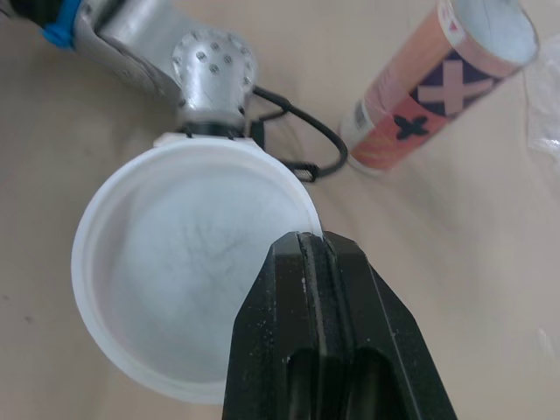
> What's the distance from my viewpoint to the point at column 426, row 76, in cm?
21.6 cm
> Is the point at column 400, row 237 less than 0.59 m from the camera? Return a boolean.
true
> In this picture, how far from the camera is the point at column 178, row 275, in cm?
10.7 cm
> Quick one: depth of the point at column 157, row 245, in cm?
10.6 cm
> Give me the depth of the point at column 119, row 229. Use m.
0.100 m
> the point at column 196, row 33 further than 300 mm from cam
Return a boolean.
false
